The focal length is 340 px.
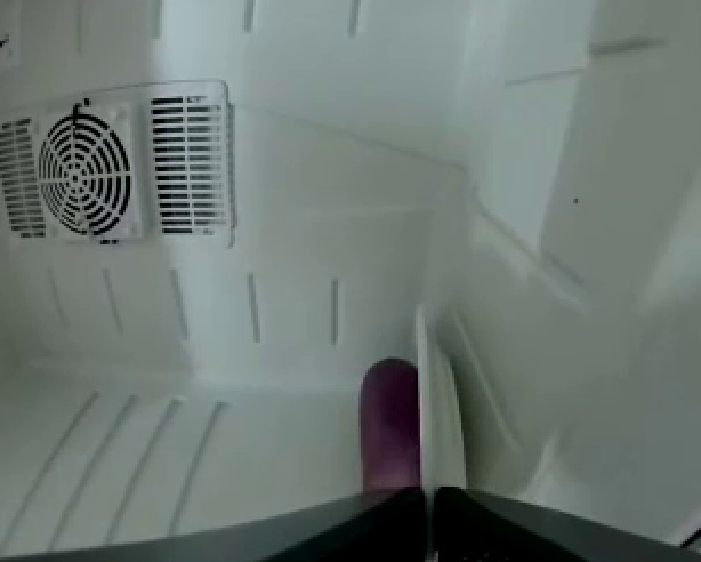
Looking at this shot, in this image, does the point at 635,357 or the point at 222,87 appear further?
the point at 222,87

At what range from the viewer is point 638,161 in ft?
0.234

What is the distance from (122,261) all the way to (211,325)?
0.086m

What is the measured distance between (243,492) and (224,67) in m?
0.269

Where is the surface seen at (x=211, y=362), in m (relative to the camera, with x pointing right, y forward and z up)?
(-0.119, 0.288, -0.065)

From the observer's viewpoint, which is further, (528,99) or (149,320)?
(149,320)

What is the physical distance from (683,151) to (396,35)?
180mm

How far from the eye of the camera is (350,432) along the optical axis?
0.845 feet

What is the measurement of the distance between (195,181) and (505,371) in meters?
0.227

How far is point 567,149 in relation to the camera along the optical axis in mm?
103

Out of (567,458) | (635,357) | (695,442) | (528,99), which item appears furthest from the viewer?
(528,99)

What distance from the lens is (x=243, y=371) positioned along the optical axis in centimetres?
29.0

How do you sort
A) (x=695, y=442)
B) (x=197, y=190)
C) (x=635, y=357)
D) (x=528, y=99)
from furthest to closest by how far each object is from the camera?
(x=197, y=190)
(x=528, y=99)
(x=635, y=357)
(x=695, y=442)

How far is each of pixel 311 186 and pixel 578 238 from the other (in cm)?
17.4

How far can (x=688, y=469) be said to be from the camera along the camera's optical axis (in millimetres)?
47

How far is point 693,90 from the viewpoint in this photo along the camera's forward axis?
0.052m

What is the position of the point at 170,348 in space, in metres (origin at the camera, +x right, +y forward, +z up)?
(-0.154, 0.285, -0.053)

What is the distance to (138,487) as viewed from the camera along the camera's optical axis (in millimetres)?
206

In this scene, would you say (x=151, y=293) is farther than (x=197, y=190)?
Yes

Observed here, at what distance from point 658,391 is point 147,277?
12.30 inches

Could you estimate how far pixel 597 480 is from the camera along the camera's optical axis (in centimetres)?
7.5

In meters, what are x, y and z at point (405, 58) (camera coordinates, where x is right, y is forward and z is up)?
(0.027, 0.191, 0.134)

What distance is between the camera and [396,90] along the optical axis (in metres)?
0.200
